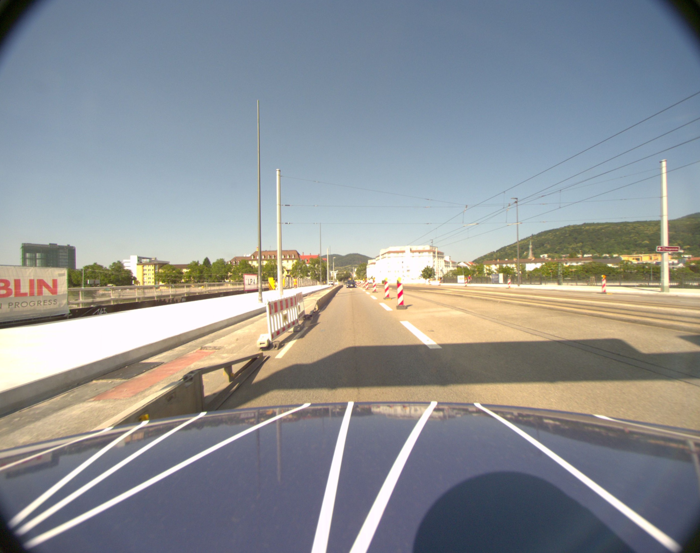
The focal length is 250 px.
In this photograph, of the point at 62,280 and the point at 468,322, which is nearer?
the point at 468,322

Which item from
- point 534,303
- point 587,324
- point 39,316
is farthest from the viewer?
point 534,303

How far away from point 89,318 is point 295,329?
367 inches

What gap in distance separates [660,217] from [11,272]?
3532cm

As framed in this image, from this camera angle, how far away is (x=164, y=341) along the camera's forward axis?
6236 mm

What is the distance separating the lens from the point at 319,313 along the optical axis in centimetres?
1155

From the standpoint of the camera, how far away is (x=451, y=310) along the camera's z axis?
11.0 m

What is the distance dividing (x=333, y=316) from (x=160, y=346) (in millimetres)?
6146

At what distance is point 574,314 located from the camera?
8172mm

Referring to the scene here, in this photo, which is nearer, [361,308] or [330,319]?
[330,319]

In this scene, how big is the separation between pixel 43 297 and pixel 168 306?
18.9ft

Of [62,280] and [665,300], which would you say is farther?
[665,300]

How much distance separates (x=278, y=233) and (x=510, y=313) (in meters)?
15.5

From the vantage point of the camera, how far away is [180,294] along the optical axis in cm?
1540

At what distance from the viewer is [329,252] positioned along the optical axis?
64048mm

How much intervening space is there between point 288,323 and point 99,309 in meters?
9.50

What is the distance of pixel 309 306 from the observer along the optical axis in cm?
1451

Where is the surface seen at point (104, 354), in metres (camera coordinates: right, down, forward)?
(-5.27, 1.60, 5.24)

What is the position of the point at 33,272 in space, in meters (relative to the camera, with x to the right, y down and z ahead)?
(-10.59, -0.24, 8.19)

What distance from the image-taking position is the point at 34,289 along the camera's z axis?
8220 millimetres

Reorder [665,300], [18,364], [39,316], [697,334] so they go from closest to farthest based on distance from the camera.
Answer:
[18,364]
[697,334]
[39,316]
[665,300]

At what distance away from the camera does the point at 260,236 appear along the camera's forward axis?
14460 millimetres

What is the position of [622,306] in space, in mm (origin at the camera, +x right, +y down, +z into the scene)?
(10993, 1096, 9961)
